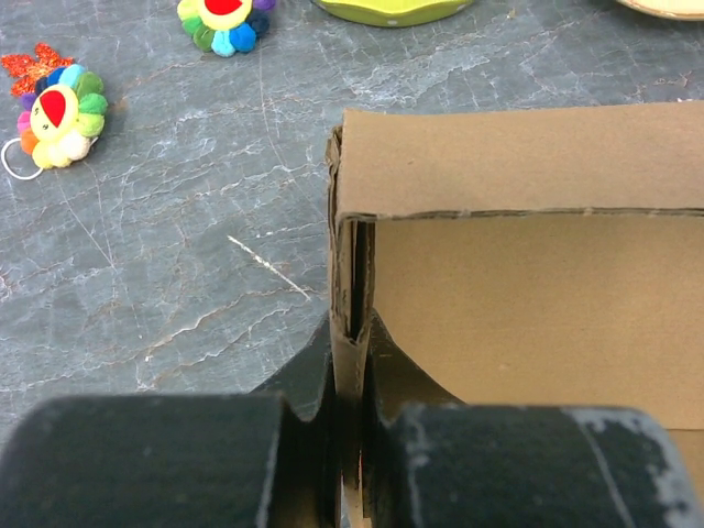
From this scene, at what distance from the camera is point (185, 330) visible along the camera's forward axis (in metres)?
0.255

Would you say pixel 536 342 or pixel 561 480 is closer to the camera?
pixel 561 480

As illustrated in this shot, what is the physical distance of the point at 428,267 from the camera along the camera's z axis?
164mm

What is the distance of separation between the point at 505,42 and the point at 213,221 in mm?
234

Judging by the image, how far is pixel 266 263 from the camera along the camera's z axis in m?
0.264

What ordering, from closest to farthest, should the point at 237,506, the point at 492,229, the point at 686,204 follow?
the point at 237,506 → the point at 686,204 → the point at 492,229

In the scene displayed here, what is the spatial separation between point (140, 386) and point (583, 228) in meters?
0.243

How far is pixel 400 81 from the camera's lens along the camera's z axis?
0.294 meters

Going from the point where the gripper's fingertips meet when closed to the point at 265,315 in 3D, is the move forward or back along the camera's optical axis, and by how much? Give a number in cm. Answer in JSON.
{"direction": "forward", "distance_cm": 10.6}

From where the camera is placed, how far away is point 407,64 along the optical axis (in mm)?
298

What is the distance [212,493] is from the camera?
30 millimetres

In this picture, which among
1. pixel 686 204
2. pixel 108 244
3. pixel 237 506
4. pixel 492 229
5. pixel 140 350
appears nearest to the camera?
pixel 237 506

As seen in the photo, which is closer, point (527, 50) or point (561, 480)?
point (561, 480)

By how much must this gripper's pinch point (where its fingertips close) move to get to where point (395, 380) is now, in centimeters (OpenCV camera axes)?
(0.9, 0.4, -6.4)

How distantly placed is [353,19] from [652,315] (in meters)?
0.264

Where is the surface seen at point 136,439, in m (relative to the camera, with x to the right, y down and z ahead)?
(-0.017, 0.013, 0.032)

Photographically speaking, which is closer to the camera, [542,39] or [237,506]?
[237,506]

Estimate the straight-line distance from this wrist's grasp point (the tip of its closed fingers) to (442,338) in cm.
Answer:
4.4

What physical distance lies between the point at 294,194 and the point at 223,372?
0.117 meters

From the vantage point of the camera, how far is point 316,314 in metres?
0.253

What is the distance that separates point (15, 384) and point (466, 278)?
268 millimetres

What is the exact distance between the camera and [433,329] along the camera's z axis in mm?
171

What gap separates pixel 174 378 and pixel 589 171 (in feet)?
0.780

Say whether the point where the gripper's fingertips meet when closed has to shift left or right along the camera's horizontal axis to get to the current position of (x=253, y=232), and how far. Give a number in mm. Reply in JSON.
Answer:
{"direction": "left", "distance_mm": 64}

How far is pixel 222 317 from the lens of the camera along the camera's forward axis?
256mm

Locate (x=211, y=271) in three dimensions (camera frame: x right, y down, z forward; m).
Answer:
(-0.090, 0.003, 0.265)

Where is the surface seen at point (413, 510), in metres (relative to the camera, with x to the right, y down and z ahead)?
(0.004, 0.018, 0.031)
